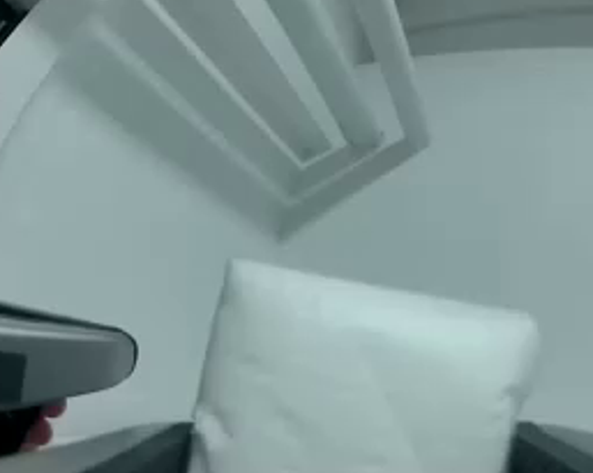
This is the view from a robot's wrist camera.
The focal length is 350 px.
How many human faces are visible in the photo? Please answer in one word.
Zero

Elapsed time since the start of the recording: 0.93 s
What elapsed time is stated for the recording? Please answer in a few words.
0.93 s

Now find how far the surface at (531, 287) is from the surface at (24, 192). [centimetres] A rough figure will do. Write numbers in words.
one hundred twenty-nine centimetres

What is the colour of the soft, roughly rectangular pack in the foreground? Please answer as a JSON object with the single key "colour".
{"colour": "white"}

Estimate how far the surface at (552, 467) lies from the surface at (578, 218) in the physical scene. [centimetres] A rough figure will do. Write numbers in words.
one hundred fourteen centimetres

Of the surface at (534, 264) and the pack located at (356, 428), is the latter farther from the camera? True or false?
false

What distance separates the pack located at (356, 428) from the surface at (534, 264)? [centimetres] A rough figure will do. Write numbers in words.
one hundred six centimetres

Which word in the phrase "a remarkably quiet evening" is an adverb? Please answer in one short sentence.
The adverb in the phrase is "remarkably".

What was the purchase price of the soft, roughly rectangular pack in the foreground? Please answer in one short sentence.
The price of the pack cannot be determined from the photo.

